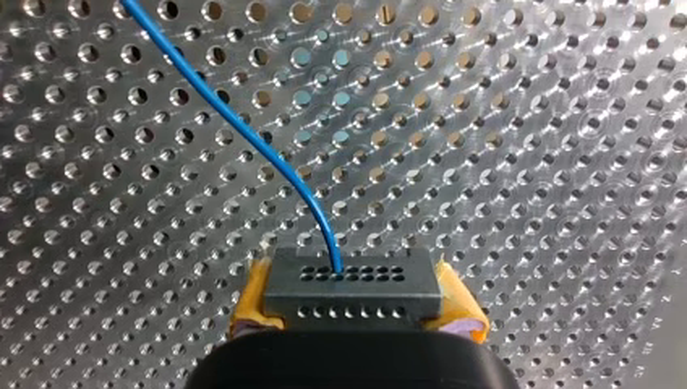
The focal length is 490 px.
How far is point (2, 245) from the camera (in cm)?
27.7
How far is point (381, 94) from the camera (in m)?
0.246
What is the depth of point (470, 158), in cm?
26.4
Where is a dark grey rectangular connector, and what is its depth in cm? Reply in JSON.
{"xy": [383, 295], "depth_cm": 11.8}
